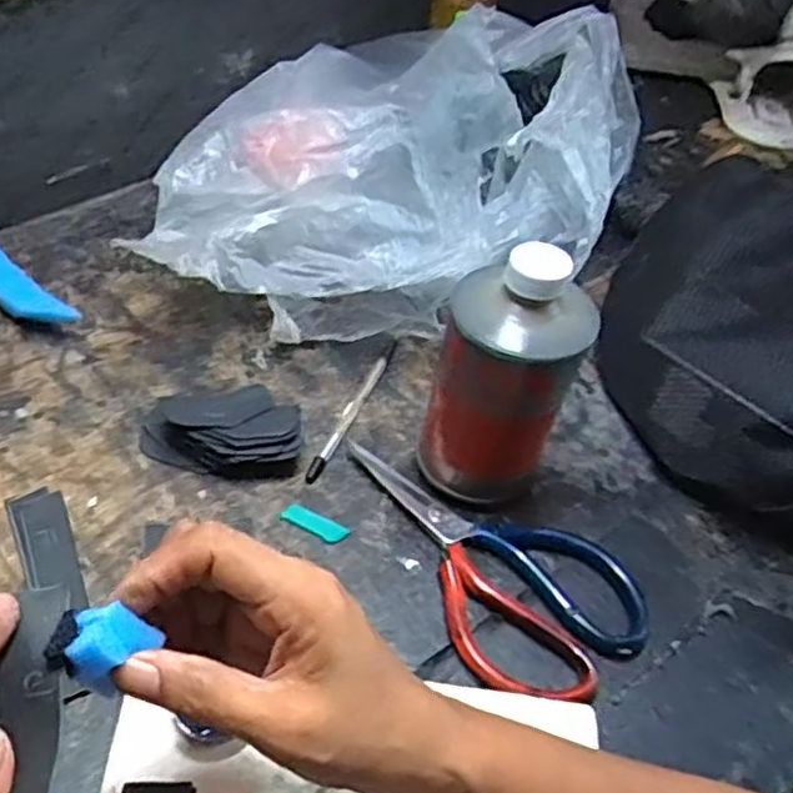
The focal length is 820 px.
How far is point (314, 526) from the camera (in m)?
0.476
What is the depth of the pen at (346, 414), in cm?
54.4
